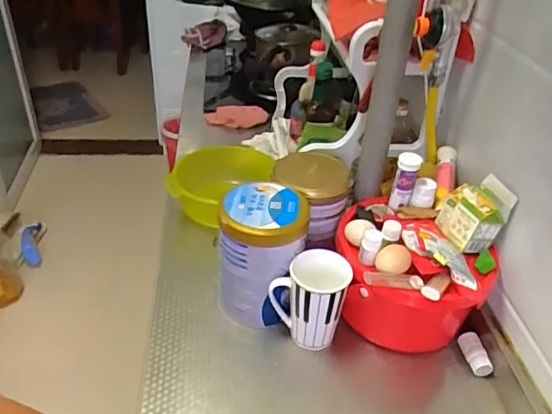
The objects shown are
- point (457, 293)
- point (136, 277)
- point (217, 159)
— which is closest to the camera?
point (457, 293)

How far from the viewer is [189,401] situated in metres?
0.672

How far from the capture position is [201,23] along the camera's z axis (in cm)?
206.1

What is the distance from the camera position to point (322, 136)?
93.9cm

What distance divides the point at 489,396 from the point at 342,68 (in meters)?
0.815

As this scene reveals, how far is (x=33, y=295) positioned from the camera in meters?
1.858

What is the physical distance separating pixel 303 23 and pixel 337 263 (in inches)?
42.82

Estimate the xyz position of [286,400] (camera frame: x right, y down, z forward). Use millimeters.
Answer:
(14, 262, 683)

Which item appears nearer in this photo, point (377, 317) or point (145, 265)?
point (377, 317)

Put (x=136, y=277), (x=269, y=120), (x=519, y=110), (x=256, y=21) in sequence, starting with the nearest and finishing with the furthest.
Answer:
(x=519, y=110), (x=269, y=120), (x=256, y=21), (x=136, y=277)

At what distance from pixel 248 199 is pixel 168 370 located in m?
0.268

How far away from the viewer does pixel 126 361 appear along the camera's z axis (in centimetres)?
180.1

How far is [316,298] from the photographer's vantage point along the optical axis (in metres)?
0.673

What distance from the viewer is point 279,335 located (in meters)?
0.768

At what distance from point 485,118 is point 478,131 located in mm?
25

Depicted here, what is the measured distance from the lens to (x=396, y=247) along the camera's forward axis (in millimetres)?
685

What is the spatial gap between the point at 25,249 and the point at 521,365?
192.2 centimetres

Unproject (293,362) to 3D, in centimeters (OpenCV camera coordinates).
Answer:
(2.6, 22.6, 73.5)

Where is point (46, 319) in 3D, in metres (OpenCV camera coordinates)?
(-0.847, 0.417, 1.827)

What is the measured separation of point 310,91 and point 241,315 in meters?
0.536

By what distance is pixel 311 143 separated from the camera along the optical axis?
930mm

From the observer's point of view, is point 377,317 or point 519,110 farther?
point 519,110

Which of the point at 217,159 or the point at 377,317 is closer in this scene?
the point at 377,317
